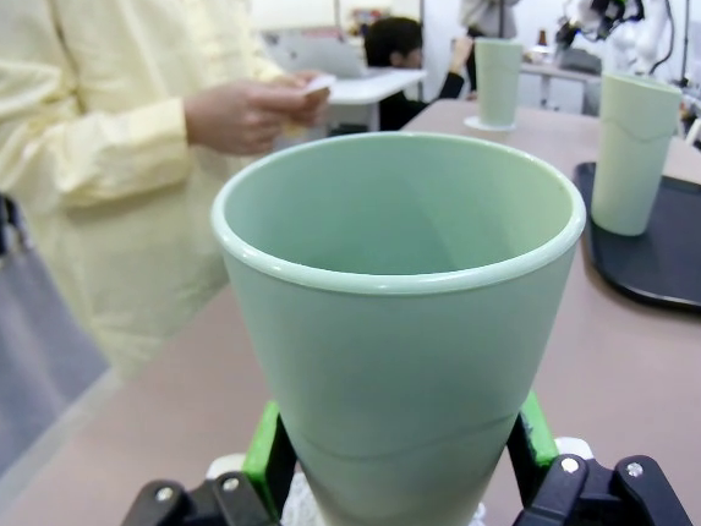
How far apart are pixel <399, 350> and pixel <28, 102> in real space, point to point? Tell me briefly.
The distance of pixel <399, 350> from pixel <28, 102> is about 47.5 cm.
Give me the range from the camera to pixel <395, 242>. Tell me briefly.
The camera's distance to pixel <395, 242> comes out to 13.3 cm.
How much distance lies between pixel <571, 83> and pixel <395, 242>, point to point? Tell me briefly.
distance from pixel <571, 83> to pixel <395, 242> is roughly 296.9 cm
